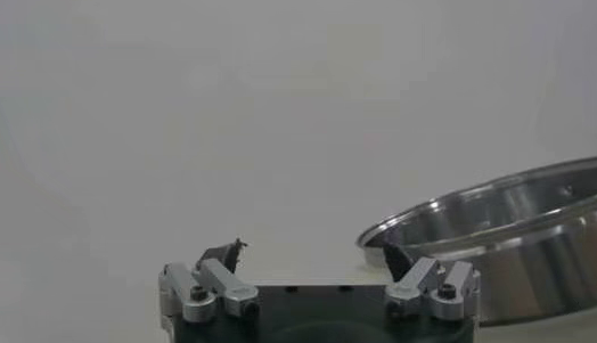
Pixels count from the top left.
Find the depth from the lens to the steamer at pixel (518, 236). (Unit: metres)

0.295 m

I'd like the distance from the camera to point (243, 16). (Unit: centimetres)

66.8 cm

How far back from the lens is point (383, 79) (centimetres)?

72.8 cm

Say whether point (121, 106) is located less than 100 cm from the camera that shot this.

yes

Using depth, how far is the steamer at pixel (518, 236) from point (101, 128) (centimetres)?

61.2 cm

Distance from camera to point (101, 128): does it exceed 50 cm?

yes

